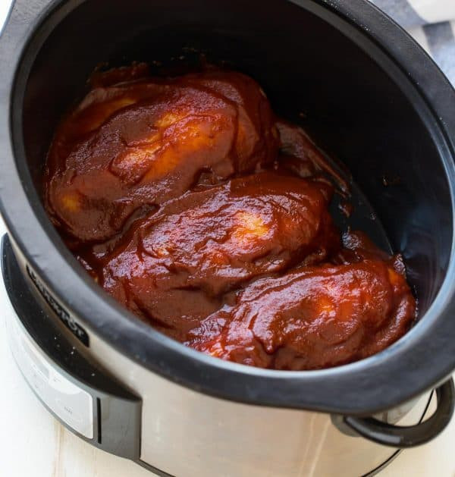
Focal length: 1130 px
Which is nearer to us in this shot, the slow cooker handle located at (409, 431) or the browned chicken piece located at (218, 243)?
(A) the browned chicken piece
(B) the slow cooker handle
(B)
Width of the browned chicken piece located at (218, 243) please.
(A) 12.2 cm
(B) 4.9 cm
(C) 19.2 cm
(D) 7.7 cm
(D)
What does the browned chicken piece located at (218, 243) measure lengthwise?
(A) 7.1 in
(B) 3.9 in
(A)
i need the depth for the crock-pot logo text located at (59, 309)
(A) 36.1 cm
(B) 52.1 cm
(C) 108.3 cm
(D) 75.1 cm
(D)
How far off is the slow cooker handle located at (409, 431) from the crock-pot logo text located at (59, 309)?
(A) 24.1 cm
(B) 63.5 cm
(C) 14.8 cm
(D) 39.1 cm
(A)
